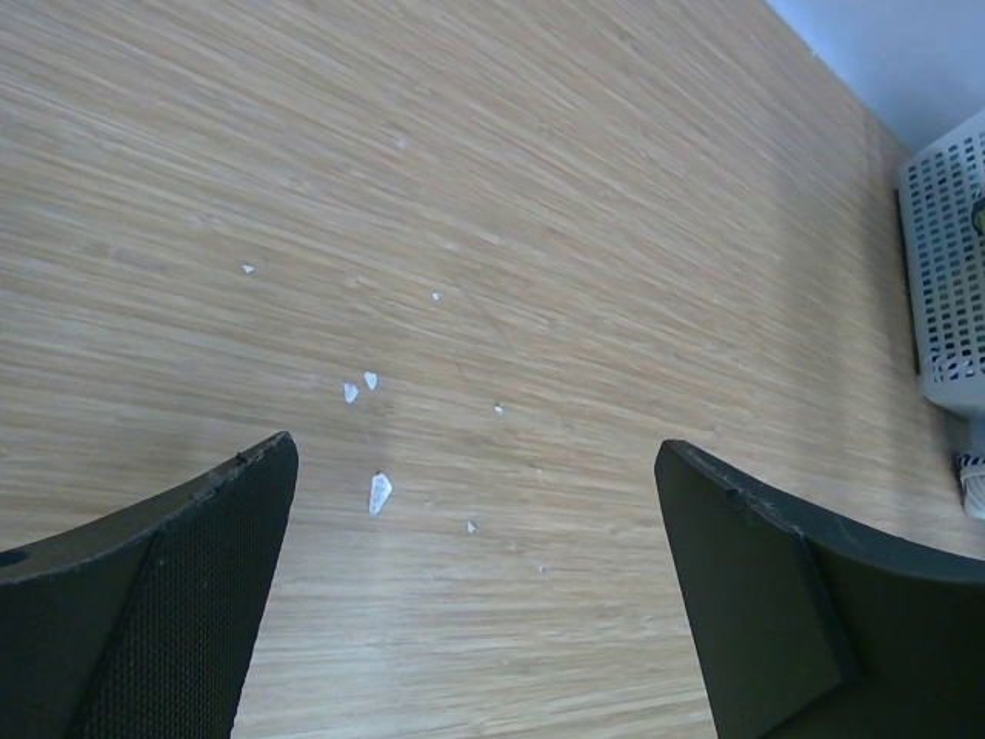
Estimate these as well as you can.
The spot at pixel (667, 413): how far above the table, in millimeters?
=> 0mm
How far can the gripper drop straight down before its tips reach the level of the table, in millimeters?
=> 100mm
